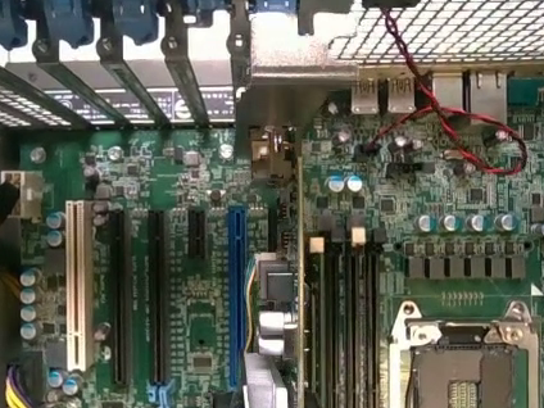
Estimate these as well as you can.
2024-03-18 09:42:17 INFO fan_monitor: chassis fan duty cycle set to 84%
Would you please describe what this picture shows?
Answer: The picture shows the inside of a computer case from above, with a circuit board carrying expansion slots, memory slots and a processor socket, and a twisted pair of wires at the top right.
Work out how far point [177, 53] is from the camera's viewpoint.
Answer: 0.156 meters
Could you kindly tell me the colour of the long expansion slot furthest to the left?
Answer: It is a cream or off-white colour.
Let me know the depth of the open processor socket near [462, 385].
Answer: 0.267 meters
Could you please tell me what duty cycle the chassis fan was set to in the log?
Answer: The chassis fan duty cycle was set to 84%.
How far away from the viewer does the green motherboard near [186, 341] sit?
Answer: 0.261 meters
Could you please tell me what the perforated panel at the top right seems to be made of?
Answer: It seems to be made of metal.
